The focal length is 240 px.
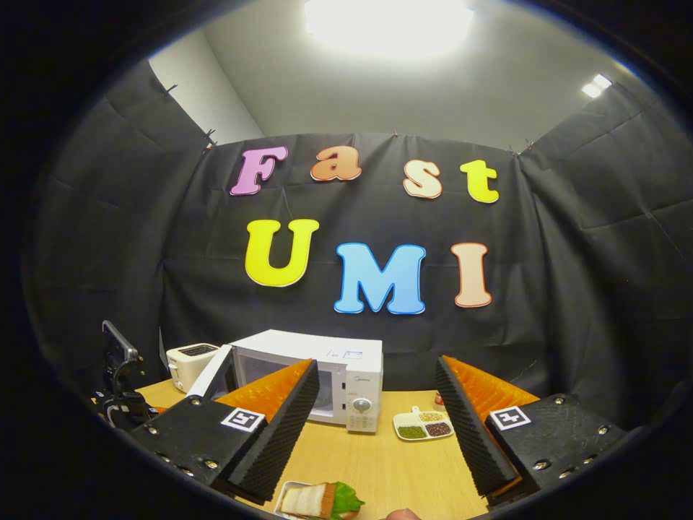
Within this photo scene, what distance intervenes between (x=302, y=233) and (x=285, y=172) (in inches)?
14.50

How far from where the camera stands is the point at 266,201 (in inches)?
38.13

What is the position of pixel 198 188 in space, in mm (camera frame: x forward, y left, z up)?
(998, 803, 429)

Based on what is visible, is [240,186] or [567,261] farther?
[240,186]

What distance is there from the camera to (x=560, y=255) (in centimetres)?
62.8

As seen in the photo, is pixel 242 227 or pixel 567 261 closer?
pixel 567 261

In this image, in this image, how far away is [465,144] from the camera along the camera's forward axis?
97.6 centimetres

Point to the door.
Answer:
(219, 372)

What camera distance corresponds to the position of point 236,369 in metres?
0.51

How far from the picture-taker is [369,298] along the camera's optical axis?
0.87m

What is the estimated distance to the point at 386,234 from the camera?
909 millimetres

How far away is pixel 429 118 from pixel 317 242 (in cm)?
192.5

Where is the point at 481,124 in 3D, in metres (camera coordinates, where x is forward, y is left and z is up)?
(1.568, -1.224, 1.492)

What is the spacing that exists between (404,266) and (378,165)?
539 millimetres

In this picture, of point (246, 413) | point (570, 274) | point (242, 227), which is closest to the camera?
point (246, 413)

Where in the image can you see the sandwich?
(320, 498)

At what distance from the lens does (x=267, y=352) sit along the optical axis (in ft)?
1.70

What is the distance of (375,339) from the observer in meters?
0.84

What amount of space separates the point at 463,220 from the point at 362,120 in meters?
1.91
